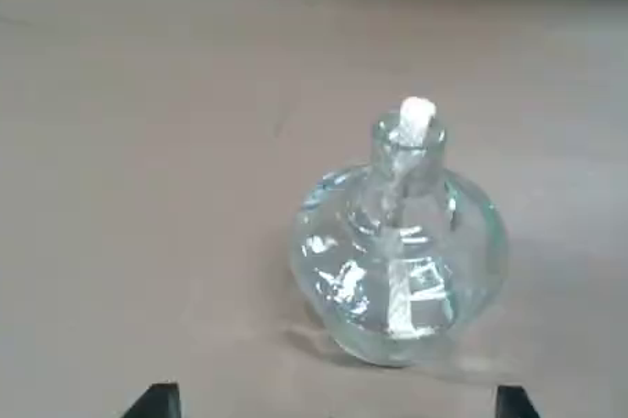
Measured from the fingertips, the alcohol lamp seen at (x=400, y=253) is 2.1 inches away.
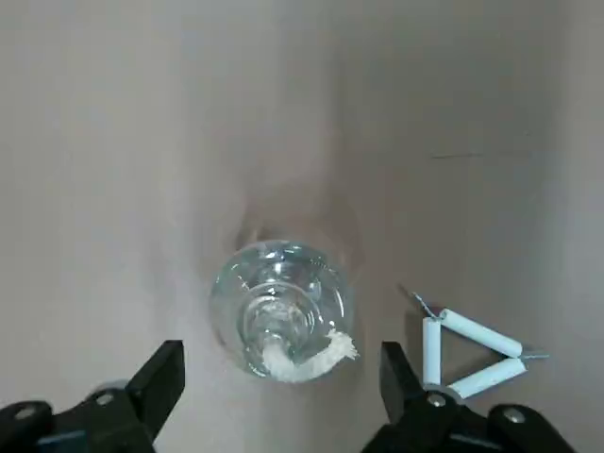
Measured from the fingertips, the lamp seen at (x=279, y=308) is 1.8 inches away.
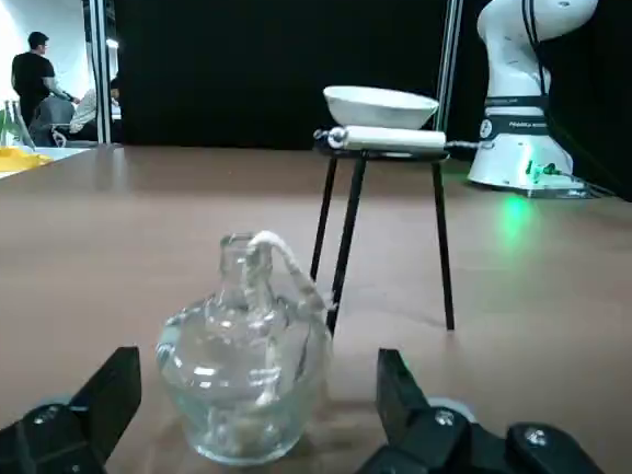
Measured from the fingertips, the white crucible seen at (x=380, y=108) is 5.4 inches away.
